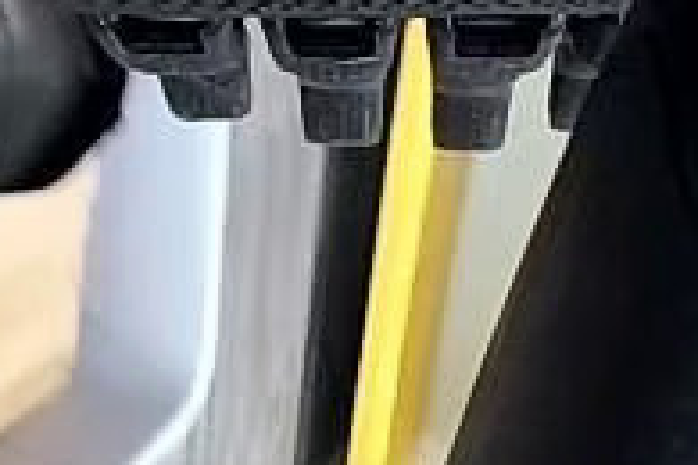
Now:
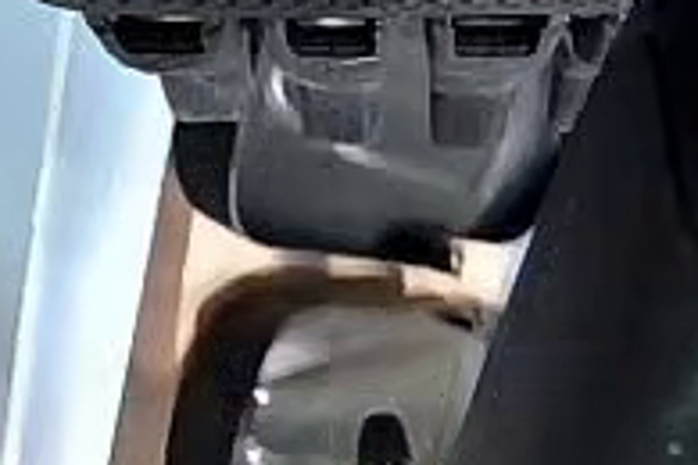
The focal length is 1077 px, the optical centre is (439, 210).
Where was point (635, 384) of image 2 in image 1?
on the gripper
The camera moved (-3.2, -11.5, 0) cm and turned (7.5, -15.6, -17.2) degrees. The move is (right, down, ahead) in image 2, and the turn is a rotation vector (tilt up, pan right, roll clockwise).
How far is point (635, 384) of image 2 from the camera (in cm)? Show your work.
In image 1: it moves with the camera, so can't triangulate
Depth ≈ 6.3 cm
